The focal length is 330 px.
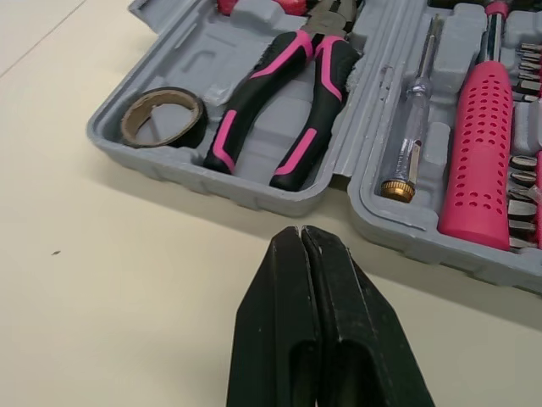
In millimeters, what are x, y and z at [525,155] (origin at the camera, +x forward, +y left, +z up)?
(141, -107, 21)

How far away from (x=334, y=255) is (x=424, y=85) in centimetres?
12.8

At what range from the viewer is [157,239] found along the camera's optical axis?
5.72 inches

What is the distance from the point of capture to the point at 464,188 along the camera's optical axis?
0.425 ft

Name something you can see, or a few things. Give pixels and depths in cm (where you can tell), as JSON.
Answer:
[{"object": "thin clear-handled screwdriver", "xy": [414, 127]}, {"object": "pink screwdriver handle", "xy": [478, 152], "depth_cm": 13.7}, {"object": "pliers", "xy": [331, 89], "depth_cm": 16.0}, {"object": "tool case", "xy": [246, 188], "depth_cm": 13.3}, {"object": "tape roll", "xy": [162, 117], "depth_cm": 16.9}]

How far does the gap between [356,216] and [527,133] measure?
8.8 cm

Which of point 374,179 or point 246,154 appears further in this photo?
point 246,154

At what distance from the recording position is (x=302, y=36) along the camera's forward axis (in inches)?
7.15

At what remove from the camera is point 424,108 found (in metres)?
0.156

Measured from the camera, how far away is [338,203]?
148mm

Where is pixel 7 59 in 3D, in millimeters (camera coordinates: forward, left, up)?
(224, 182, 99)

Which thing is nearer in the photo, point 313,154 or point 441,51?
point 313,154

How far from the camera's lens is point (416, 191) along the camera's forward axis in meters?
0.142

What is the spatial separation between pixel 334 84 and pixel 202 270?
0.349 ft

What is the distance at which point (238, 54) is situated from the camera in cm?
18.6

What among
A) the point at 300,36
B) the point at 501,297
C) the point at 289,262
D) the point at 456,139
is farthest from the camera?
the point at 300,36

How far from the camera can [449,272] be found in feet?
0.428

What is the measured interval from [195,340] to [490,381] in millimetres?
104
